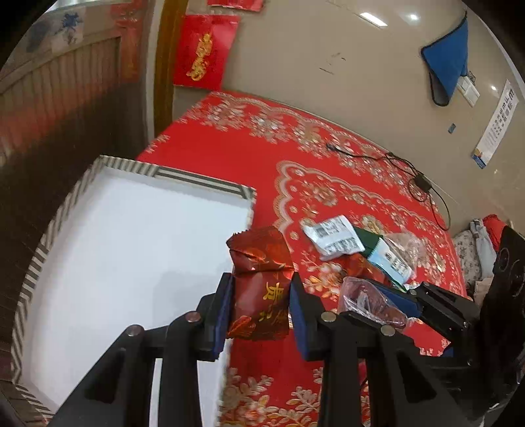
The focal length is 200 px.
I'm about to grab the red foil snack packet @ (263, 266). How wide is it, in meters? 0.030 meters.
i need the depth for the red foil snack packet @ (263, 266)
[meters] 0.107 meters.
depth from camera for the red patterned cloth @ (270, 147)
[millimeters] 367 millimeters.
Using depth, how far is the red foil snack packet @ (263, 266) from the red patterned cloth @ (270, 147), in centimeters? 31.3 centimeters.
